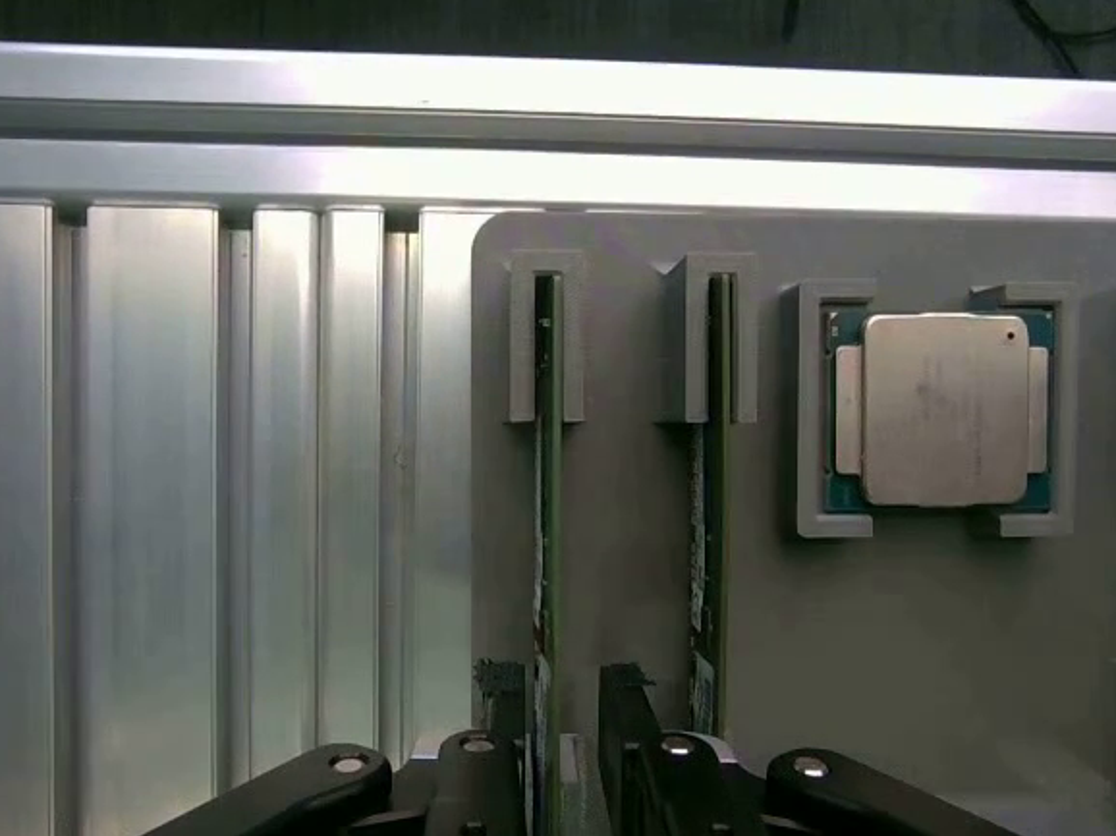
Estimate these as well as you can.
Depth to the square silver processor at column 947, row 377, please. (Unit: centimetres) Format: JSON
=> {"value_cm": 16.7}
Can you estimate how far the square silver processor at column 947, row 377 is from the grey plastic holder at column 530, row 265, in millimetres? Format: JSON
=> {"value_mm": 95}
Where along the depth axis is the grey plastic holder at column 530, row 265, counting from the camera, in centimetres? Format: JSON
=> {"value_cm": 15.9}
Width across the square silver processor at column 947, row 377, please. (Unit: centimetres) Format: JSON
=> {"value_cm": 3.9}
